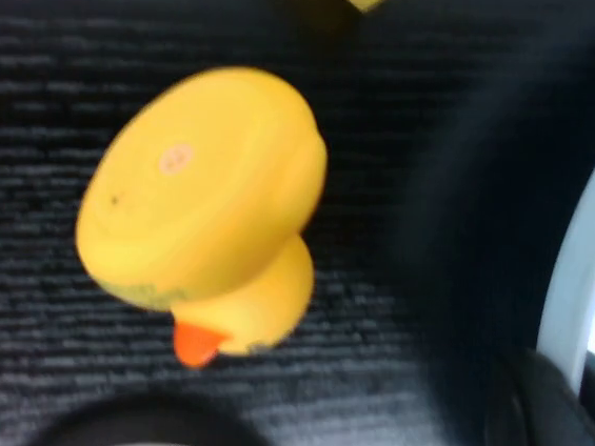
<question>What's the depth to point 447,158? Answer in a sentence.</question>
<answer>From the look of it, point 447,158 is 16.8 centimeters from the camera.</answer>
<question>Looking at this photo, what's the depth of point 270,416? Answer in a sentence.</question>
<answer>Measured from the camera, point 270,416 is 16.5 centimeters away.</answer>
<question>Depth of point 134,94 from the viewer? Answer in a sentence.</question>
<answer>From where the picture was taken, point 134,94 is about 15.4 centimeters away.</answer>
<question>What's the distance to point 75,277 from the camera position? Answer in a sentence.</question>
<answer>From the viewpoint of this photo, point 75,277 is 15.5 centimeters away.</answer>
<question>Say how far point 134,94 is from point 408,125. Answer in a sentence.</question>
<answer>A straight line from point 134,94 to point 408,125 would be 6.9 centimeters long.</answer>
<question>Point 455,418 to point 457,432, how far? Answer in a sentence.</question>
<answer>The segment joining point 455,418 and point 457,432 has a length of 0.4 centimeters.</answer>
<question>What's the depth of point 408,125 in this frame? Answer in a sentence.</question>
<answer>From where the picture was taken, point 408,125 is about 16.5 centimeters away.</answer>
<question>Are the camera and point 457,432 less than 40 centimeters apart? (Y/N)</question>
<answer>Y</answer>
